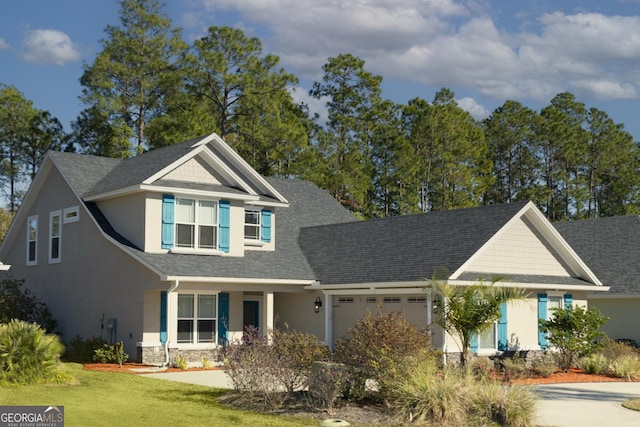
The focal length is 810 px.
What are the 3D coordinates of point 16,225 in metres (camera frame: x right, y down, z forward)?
(-12.13, 0.48, 32.44)

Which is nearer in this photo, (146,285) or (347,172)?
(146,285)

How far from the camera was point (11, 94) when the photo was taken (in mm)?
48469

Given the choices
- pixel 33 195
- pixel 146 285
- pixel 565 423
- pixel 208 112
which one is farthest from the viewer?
pixel 208 112

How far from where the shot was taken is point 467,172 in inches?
2092

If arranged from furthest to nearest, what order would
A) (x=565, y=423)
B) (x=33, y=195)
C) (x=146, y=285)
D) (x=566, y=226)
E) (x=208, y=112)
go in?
(x=208, y=112) → (x=566, y=226) → (x=33, y=195) → (x=146, y=285) → (x=565, y=423)

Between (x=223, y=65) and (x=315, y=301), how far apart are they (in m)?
21.6

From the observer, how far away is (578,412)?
16.3 meters

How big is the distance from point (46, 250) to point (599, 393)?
67.2 feet

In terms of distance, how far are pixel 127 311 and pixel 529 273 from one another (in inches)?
524

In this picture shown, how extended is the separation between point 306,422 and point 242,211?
14785 millimetres

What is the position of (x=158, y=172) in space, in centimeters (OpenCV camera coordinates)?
(-522, -132, 2623)

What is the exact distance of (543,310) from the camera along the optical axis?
1080 inches

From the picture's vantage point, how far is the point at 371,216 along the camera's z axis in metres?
54.5

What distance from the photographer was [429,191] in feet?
184

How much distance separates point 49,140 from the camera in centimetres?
4988

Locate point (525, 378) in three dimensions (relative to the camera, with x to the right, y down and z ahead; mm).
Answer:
(5992, 4811, 23672)

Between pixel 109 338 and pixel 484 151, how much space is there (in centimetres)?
3580

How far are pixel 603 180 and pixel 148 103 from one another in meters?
38.1

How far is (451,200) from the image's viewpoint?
54000 millimetres

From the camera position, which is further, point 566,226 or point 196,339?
point 566,226

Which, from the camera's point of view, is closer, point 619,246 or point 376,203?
point 619,246

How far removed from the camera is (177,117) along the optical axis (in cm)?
4553
